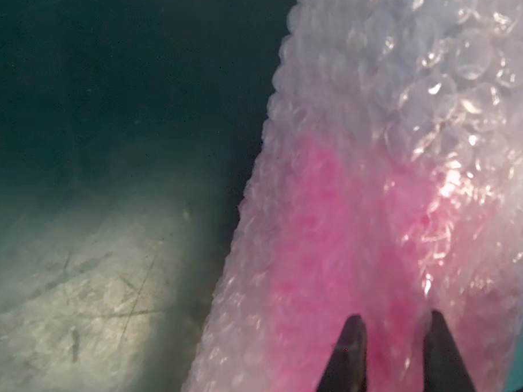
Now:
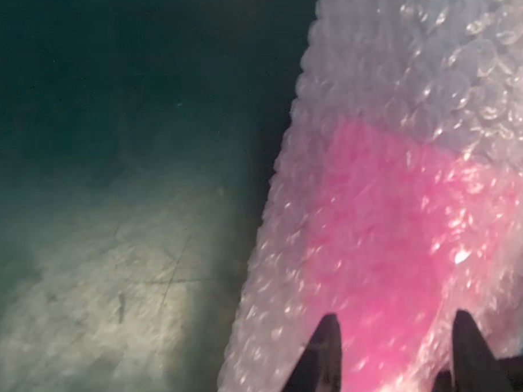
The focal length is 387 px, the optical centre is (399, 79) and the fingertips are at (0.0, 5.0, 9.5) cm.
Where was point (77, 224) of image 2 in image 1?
[21, 257]
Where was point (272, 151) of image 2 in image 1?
[244, 171]
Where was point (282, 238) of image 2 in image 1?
[249, 270]
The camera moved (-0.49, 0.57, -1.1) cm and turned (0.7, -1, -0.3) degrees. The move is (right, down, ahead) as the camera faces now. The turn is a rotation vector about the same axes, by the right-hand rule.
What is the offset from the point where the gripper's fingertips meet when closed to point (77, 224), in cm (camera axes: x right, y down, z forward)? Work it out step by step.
Same point in image 1: (21, 257)
Lens distortion: small
With the camera's turn undone = (21, 257) rotated by (-0.7, 1, 0.3) degrees = (31, 258)
Shift in x = 31 - 77 = -46 px
Pixels from centre = 31 - 399 = -368 px
Depth = (focal length · move right - pixels from centre · move ahead) / shift = (387 · (-0.49) - (-368) · (-1.1)) / (-46) = (-189.63 - 404.8) / (-46) = -594.43 / (-46) = 12.9 cm
Right of the camera ≈ -10.8 cm
Down from the camera ≈ 4.5 cm
From the fingertips = (right, down, depth) - fingertips = (-10.8, 4.5, 12.9) - (0.0, 5.0, 9.5) = (-10.8, -0.5, 3.4) cm
Between the fingers? no
